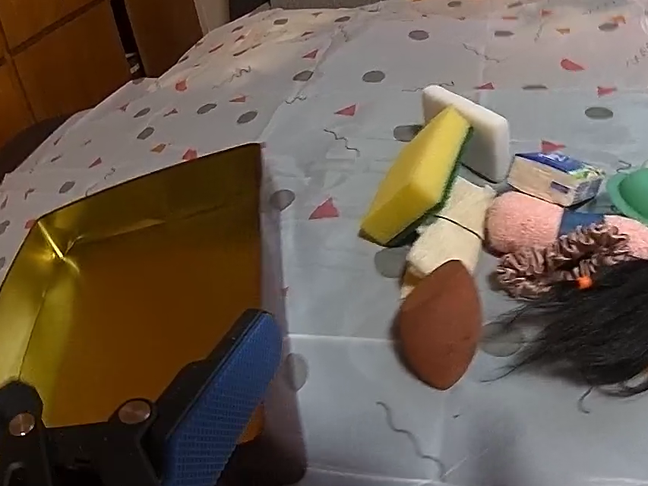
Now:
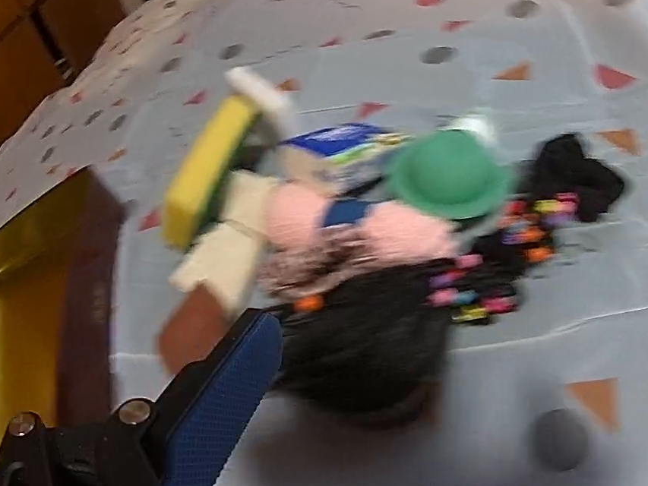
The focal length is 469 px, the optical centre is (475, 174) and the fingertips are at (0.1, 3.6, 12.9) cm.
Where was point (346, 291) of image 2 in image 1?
[606, 276]
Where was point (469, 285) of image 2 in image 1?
out of view
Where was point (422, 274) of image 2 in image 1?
out of view
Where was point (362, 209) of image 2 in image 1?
[595, 218]
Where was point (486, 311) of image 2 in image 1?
out of view
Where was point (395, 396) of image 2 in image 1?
[639, 367]
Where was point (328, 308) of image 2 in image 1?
[594, 288]
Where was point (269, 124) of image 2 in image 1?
[483, 139]
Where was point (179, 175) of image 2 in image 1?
[411, 166]
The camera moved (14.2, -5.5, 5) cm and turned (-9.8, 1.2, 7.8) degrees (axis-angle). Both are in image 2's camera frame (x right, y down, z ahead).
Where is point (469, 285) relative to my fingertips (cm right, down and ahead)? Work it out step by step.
Match in image 1: out of view, so can't triangulate
Estimated depth ≈ 22.8 cm
Right of the camera = (x − centre x) × depth ÷ focal length = (469 − 475) × 22.8 ÷ 469 = -0.3 cm
Down from the camera = (y − centre y) × depth ÷ focal length = (285 − 174) × 22.8 ÷ 469 = 5.4 cm
Offset = (right, down, depth) − fingertips = (-0.3, 5.4, 22.8) − (0.1, 3.6, 12.9) = (-0.4, 1.8, 9.9) cm
If I closed now, would that point be between the fingertips? no
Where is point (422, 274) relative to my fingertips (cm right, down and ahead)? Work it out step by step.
Match in image 1: out of view, so can't triangulate
Estimated depth ≈ 22.7 cm
Right of the camera = (x − centre x) × depth ÷ focal length = (422 − 475) × 22.7 ÷ 469 = -2.6 cm
Down from the camera = (y − centre y) × depth ÷ focal length = (274 − 174) × 22.7 ÷ 469 = 4.8 cm
Offset = (right, down, depth) − fingertips = (-2.6, 4.8, 22.7) − (0.1, 3.6, 12.9) = (-2.7, 1.2, 9.8) cm
If I closed now, would that point be between the fingertips? no
